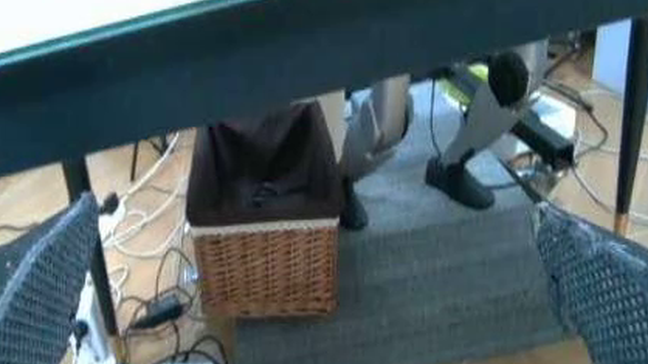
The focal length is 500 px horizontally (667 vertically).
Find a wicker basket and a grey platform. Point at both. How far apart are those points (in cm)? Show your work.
Wicker basket: pixel (273, 270), depth ~ 104.4 cm
Grey platform: pixel (442, 285), depth ~ 109.0 cm
Difference in the image plane ~ 37.1 cm
Depth difference = 109.0 - 104.4 = 4.6 cm
Distance = sqrt(difference in the image plane**2 + depth difference**2) = sqrt(37.1**2 + 4.6**2) = 37.4 cm
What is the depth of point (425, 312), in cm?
104.5
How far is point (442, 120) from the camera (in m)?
1.64
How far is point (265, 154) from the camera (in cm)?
135.4
